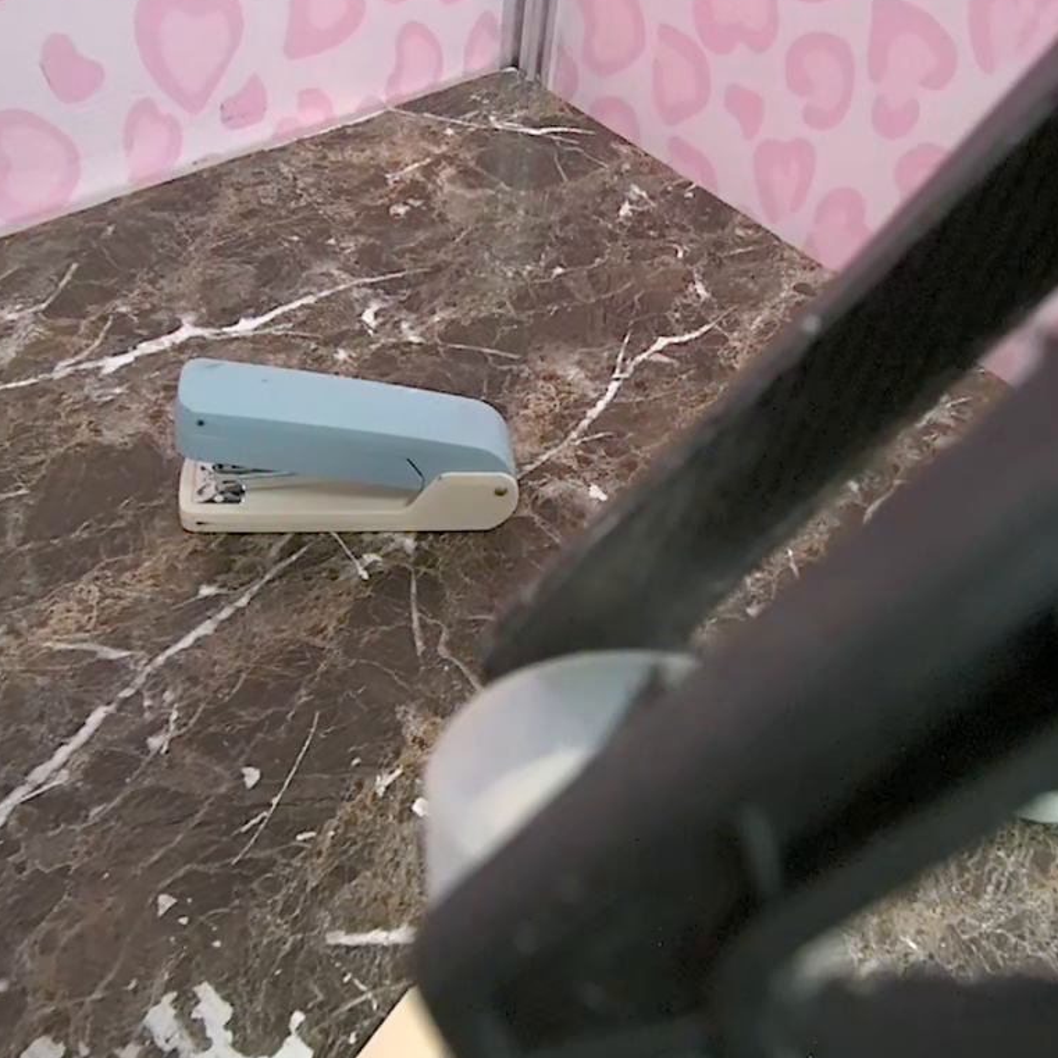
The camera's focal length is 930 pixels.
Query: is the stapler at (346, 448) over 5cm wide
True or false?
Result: True.
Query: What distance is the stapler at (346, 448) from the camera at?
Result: 40.5cm.
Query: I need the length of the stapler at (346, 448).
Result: 14.1cm.
